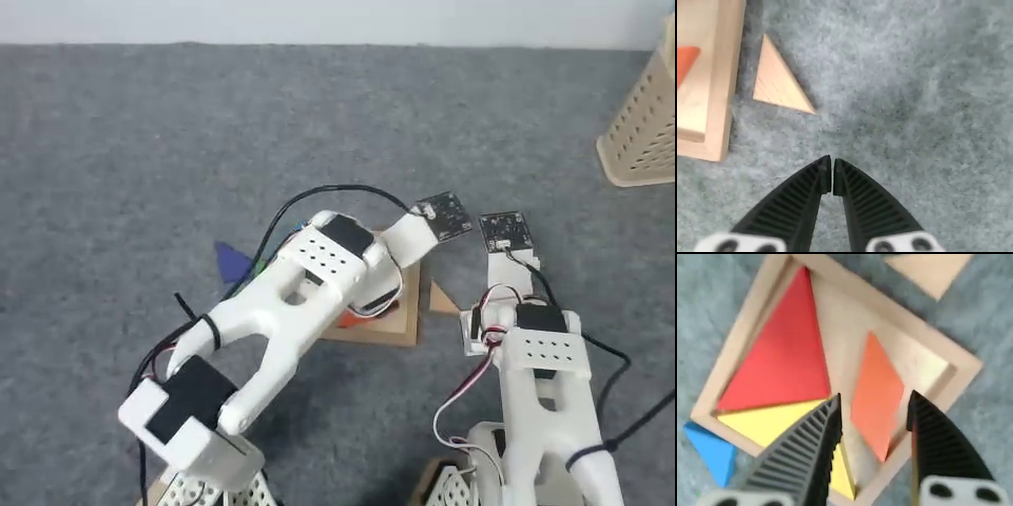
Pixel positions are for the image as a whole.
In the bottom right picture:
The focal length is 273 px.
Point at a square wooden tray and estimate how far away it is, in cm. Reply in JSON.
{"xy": [860, 289], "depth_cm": 13.0}
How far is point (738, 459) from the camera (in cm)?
17.5
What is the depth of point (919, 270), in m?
0.13
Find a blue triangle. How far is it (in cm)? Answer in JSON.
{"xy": [713, 450], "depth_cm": 16.4}
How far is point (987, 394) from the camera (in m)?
0.15
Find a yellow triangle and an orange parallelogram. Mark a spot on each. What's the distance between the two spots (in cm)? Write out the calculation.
Yellow triangle: pixel (774, 421), depth: about 15.6 cm
Orange parallelogram: pixel (877, 392), depth: about 15.0 cm
Offset in the image plane: about 6.1 cm
Depth offset = 15.6 - 15.0 = 0.6 cm
Total distance = sqrt(offset in the image plane^2 + depth offset^2) = sqrt(6.1^2 + 0.6^2) = 6.1 cm
